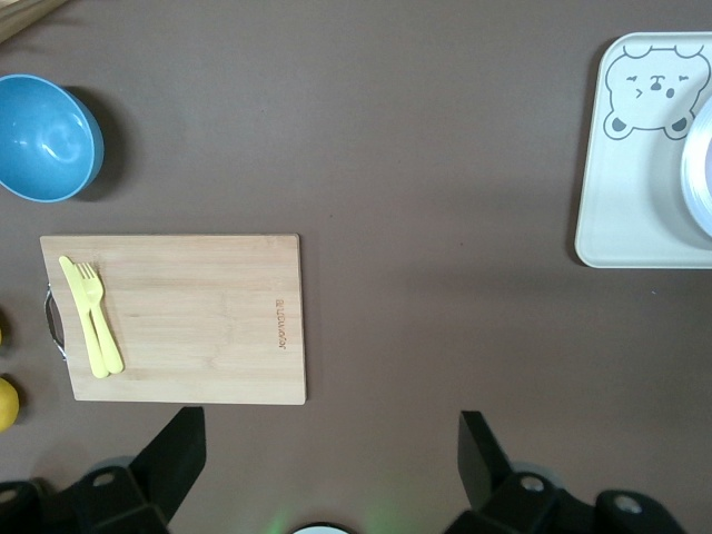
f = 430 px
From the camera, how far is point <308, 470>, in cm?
64.4
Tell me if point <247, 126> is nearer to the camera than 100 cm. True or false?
True
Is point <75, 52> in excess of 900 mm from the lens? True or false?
False
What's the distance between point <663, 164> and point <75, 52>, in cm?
70.6
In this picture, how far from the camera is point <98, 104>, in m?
0.511
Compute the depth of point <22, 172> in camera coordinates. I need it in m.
0.503
